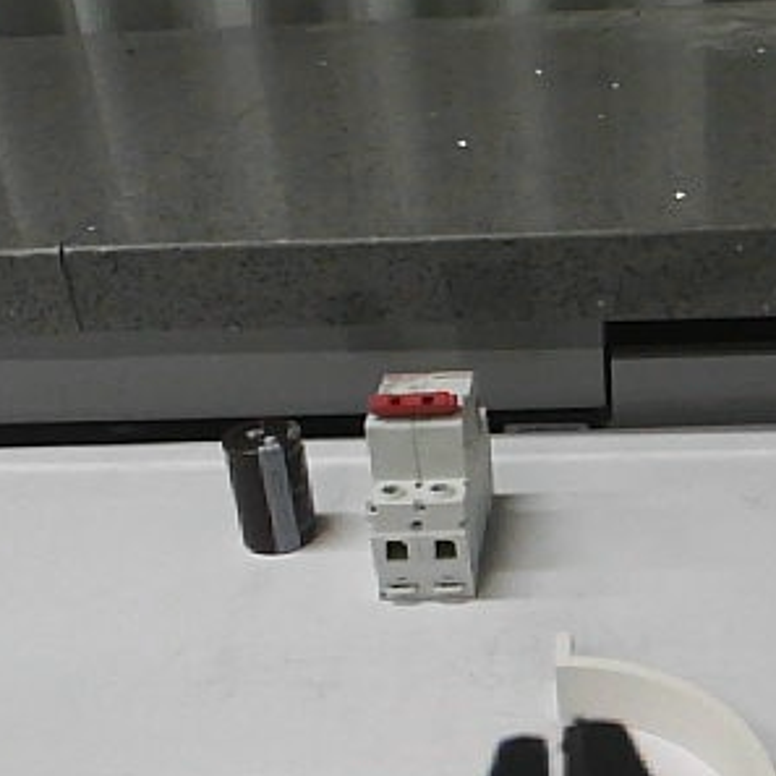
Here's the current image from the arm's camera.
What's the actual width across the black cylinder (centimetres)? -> 2.9 centimetres
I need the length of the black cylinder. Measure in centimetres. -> 5.3 centimetres
